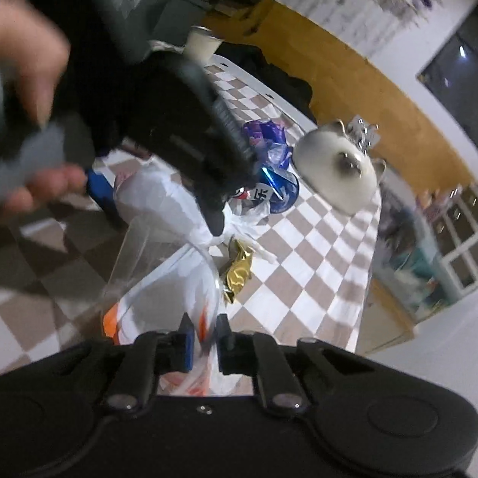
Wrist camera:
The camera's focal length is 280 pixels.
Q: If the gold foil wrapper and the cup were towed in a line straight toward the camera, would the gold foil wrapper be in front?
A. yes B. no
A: A
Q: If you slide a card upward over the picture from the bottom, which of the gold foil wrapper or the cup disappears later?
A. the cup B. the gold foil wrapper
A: A
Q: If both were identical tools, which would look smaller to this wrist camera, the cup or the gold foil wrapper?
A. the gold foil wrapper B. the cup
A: B
